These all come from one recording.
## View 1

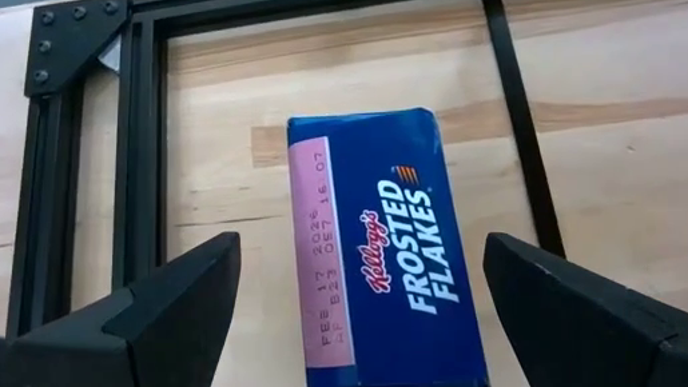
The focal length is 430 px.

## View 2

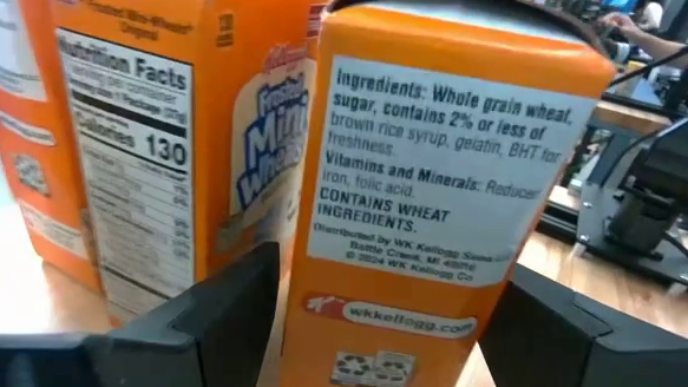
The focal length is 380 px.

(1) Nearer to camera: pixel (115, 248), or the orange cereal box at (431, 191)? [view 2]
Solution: the orange cereal box at (431, 191)
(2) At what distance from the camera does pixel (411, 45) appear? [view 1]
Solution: 0.254 metres
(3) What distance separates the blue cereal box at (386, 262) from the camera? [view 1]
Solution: 0.104 metres
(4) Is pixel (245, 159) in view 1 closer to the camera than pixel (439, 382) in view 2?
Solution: no
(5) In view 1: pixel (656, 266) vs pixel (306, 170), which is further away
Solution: pixel (656, 266)
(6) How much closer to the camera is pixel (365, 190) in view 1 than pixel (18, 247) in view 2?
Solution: 0.053 metres
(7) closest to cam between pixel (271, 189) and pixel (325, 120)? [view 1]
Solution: pixel (325, 120)
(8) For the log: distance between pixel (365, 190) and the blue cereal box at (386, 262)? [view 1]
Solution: 0.019 metres
